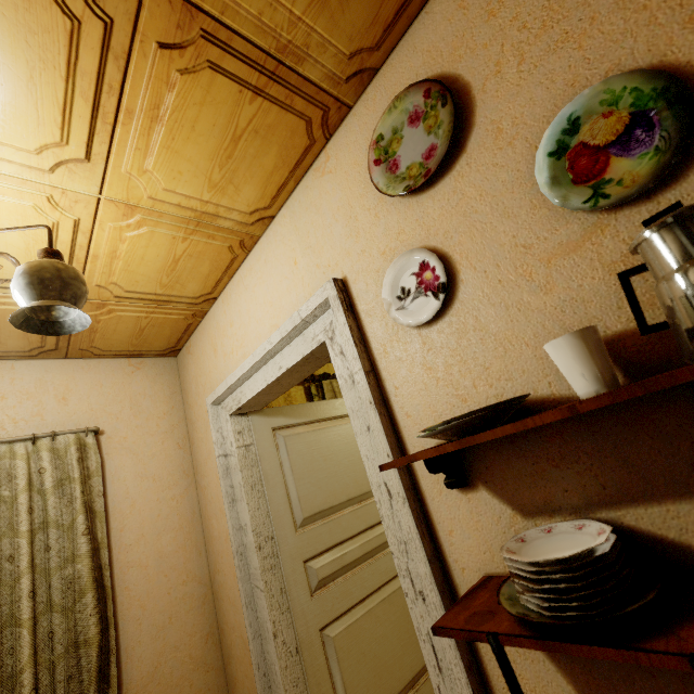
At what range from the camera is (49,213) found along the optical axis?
1482 millimetres

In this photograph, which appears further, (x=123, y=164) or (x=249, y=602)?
(x=249, y=602)

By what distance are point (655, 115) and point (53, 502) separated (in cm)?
316

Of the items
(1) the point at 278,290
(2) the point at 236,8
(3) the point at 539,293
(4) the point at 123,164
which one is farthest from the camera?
(1) the point at 278,290

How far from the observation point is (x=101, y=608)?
2.03 meters

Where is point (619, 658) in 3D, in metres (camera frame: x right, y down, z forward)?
(0.46, 0.52, 0.58)

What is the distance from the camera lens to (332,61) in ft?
4.18

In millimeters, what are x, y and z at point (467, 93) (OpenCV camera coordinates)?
(378, -792, 1085)

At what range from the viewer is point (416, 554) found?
3.76 feet

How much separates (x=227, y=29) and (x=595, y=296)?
135 centimetres

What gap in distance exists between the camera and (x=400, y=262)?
1.24 m

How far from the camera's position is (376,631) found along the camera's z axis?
224cm

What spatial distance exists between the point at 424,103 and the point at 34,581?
9.90ft

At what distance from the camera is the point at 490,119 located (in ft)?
3.39

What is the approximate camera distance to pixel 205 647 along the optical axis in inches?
92.4

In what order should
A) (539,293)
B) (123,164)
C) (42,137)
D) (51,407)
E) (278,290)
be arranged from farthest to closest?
1. (51,407)
2. (278,290)
3. (123,164)
4. (42,137)
5. (539,293)

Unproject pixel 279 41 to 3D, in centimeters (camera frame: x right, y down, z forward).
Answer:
(-23, -103, 117)

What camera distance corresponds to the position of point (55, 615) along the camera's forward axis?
6.39 feet

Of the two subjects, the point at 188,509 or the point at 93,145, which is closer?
the point at 93,145

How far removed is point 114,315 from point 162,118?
1448mm

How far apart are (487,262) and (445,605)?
3.49ft

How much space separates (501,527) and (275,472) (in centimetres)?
161

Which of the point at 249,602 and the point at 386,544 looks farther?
the point at 386,544
